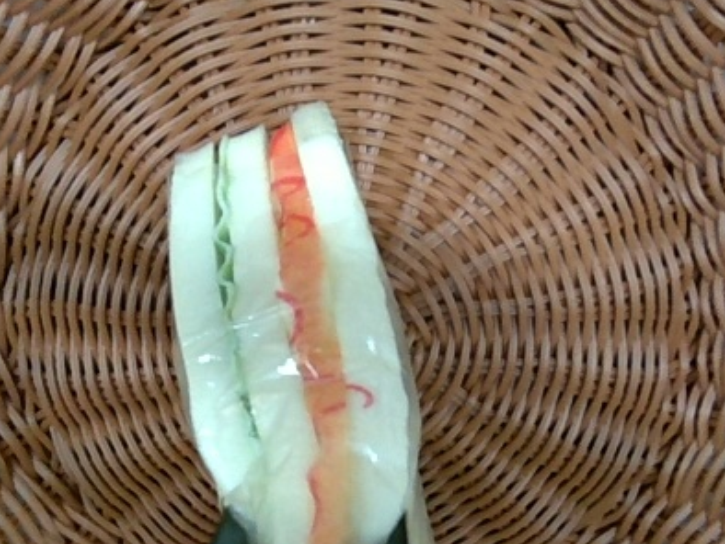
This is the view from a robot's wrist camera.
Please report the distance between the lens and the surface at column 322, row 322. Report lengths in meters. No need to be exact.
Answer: Its depth is about 0.16 m.
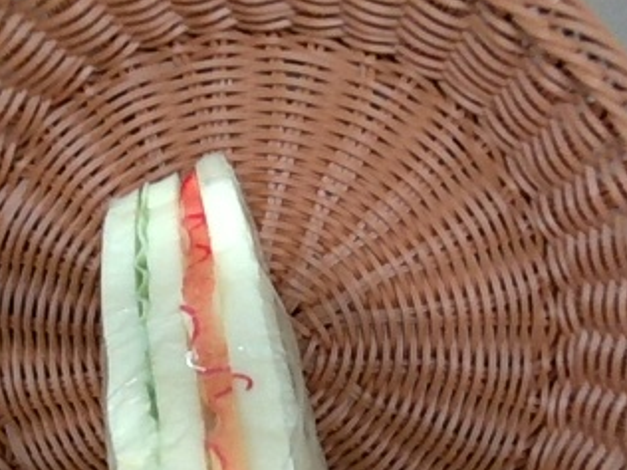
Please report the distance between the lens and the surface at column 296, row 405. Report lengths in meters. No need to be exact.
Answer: Its depth is about 0.21 m.
